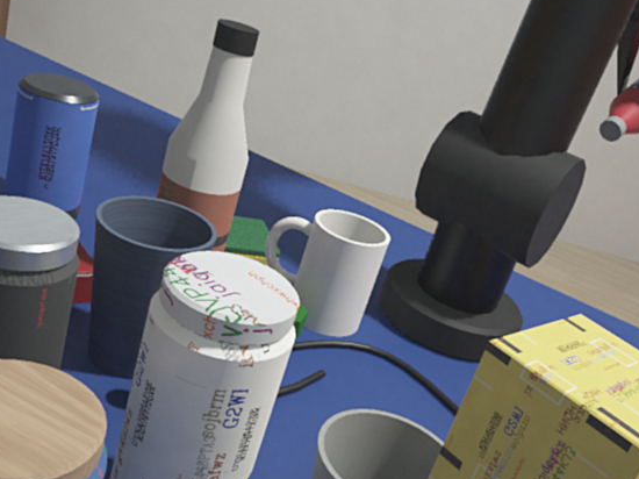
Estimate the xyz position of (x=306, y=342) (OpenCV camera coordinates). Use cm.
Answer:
(-1.1, 8.4, 63.3)

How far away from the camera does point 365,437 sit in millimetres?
443

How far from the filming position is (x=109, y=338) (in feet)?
1.698

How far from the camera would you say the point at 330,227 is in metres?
0.690

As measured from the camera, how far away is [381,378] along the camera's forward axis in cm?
62.8

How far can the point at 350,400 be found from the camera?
0.587m

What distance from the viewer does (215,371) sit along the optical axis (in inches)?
13.90

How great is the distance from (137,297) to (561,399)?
0.297 metres

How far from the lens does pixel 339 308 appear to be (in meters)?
0.656

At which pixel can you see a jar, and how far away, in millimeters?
(199, 402), 360 millimeters

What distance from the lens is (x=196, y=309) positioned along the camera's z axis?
347mm

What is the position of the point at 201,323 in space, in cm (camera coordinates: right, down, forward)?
(-5.3, 3.8, 34.8)
